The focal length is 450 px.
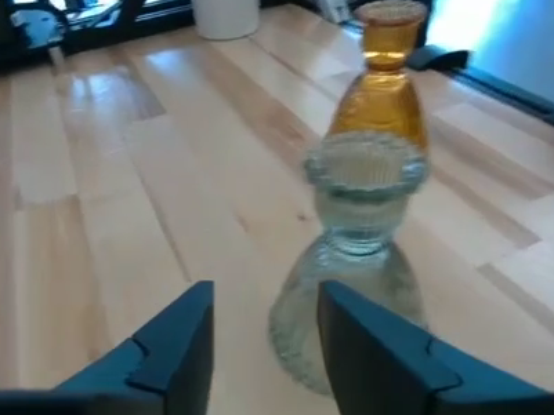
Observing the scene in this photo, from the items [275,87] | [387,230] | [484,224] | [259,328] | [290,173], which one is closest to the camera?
[387,230]

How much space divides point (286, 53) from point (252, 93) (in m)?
0.098

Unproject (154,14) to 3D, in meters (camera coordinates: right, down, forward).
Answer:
(-0.158, -0.248, 0.568)

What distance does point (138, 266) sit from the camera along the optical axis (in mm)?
248

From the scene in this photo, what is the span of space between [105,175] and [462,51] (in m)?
0.337

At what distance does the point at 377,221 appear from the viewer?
0.152 metres

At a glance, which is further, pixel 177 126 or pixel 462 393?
pixel 177 126

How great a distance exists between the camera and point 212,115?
388 millimetres

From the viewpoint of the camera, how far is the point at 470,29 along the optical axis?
0.561 m

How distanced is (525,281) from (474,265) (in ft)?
0.076

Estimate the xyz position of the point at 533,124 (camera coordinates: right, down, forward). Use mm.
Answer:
(183, -59, 344)

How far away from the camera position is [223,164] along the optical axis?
326 millimetres

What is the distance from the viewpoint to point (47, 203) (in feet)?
0.984

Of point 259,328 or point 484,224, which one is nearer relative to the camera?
point 259,328

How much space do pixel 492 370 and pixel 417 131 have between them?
260 millimetres

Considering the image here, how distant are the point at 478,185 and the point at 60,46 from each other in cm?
47.9

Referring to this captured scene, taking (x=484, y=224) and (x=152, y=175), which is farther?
(x=152, y=175)

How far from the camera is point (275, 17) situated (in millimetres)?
592

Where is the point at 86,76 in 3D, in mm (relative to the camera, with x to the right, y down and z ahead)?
(-212, -146, 482)

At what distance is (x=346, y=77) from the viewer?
0.430 metres

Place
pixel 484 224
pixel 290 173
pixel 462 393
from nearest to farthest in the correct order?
pixel 462 393 → pixel 484 224 → pixel 290 173

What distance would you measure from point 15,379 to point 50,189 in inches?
6.30

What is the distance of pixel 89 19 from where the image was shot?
550 mm
